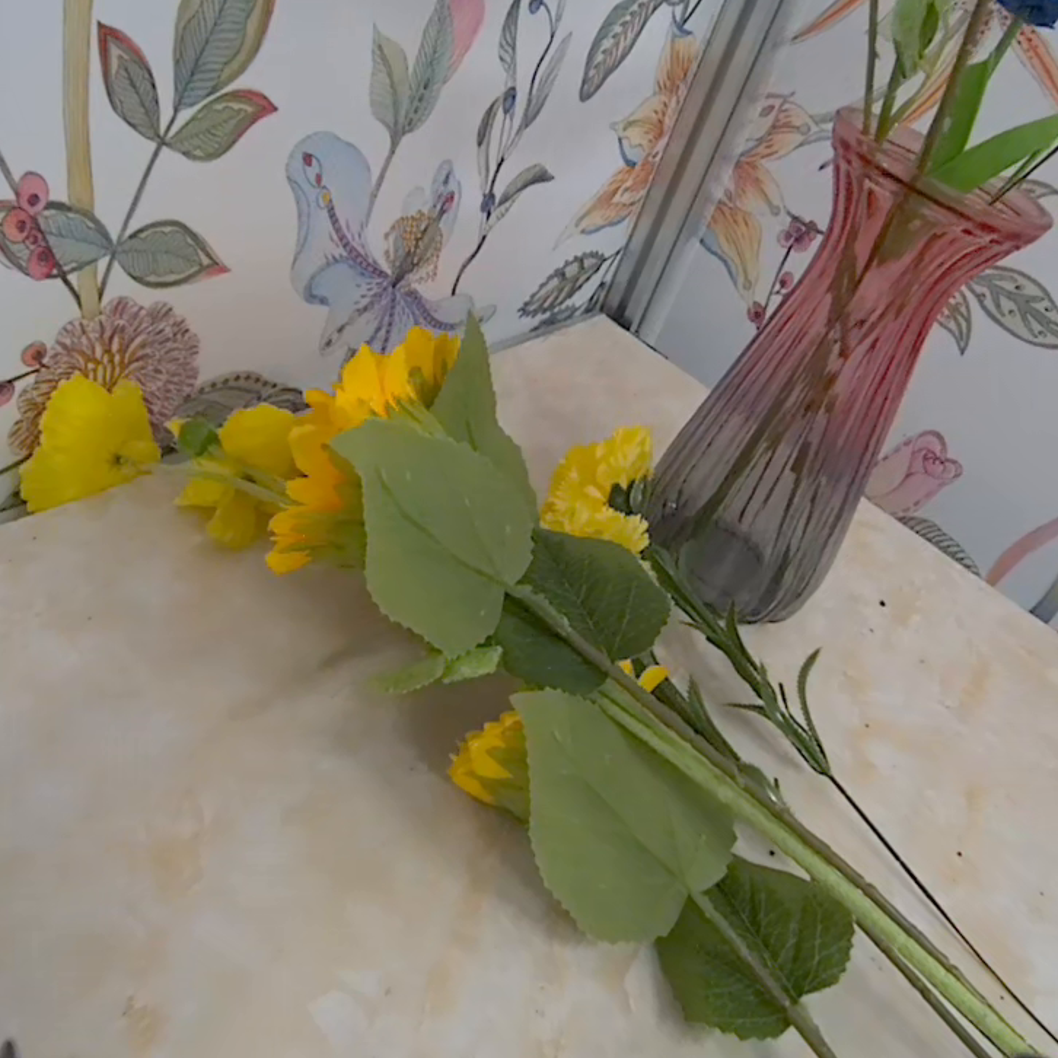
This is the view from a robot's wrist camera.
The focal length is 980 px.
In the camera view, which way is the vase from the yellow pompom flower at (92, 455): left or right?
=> right
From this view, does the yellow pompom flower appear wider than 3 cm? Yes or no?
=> yes
